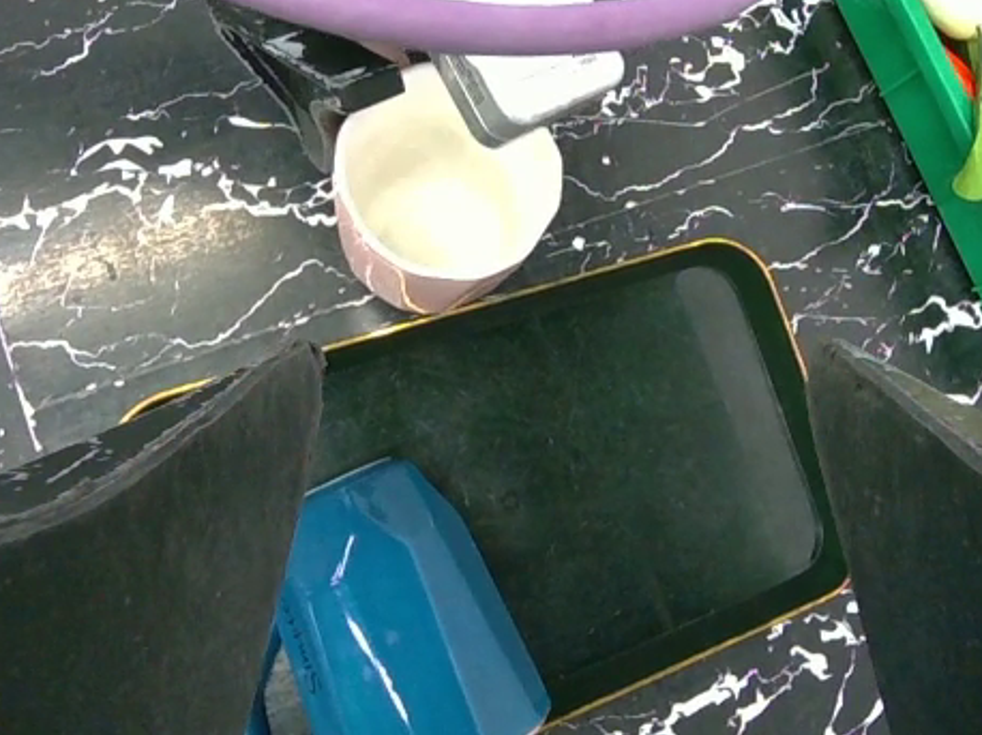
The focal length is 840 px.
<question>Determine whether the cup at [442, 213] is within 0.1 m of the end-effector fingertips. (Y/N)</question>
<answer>N</answer>
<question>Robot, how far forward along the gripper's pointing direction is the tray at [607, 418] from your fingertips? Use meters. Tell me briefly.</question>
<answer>Close to 0.122 m.</answer>
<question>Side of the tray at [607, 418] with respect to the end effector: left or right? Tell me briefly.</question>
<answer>Right, I think.</answer>
